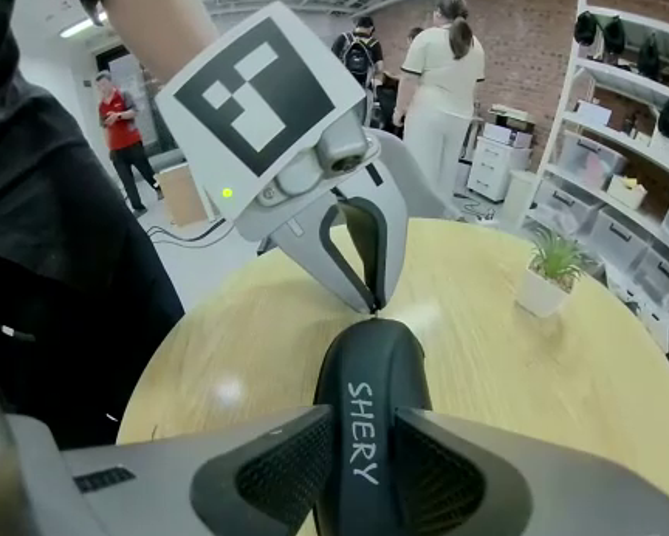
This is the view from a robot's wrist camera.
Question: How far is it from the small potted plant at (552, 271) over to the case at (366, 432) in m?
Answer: roughly 0.223 metres

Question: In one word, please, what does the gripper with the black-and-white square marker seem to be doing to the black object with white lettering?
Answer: Gripping

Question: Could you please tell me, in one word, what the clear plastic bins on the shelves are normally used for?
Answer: Storage

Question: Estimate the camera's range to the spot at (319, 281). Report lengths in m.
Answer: roughly 0.166 metres

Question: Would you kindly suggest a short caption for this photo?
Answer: Grippers meeting above a round wooden table

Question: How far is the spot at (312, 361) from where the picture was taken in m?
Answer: roughly 0.186 metres

